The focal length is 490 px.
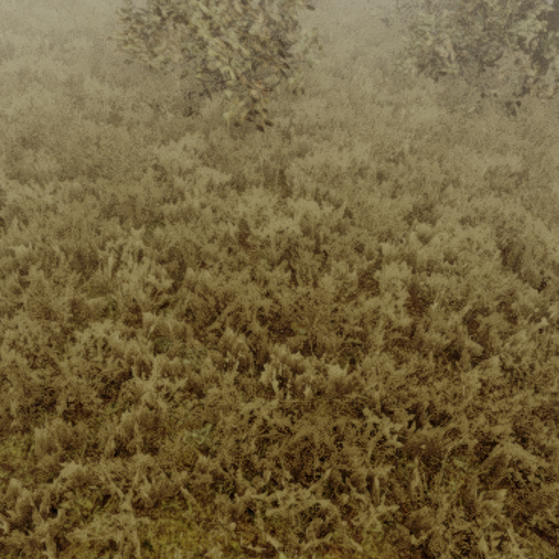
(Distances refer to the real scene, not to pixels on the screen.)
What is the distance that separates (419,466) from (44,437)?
9.46ft

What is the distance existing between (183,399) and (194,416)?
12.1 inches

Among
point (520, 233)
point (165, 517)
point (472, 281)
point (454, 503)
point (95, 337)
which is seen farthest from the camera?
point (520, 233)

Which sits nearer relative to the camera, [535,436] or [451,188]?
[535,436]

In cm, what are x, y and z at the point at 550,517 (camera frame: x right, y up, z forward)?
(193, -167, 379)

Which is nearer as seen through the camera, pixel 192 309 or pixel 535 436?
pixel 535 436

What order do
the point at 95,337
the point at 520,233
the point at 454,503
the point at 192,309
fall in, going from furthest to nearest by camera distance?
the point at 520,233 → the point at 192,309 → the point at 95,337 → the point at 454,503

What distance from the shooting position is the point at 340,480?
12.4 ft

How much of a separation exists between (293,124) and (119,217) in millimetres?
3135

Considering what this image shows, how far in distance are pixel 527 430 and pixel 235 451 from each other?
237 centimetres

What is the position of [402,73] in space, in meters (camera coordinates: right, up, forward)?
(2.11, 3.54, 8.07)

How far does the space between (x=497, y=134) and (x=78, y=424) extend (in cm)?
648

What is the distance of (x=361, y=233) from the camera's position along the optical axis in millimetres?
5642

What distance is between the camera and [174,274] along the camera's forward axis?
16.6ft

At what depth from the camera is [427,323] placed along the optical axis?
15.6 ft

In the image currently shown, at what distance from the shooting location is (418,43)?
7758mm

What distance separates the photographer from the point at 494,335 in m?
4.75

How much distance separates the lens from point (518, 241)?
5.64 m

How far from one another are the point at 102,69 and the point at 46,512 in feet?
20.2

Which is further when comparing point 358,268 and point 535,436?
point 358,268

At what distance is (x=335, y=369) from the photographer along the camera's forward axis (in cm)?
425

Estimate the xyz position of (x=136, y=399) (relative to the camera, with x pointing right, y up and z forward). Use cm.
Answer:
(-120, -98, 416)

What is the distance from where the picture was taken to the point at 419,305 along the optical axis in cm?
530
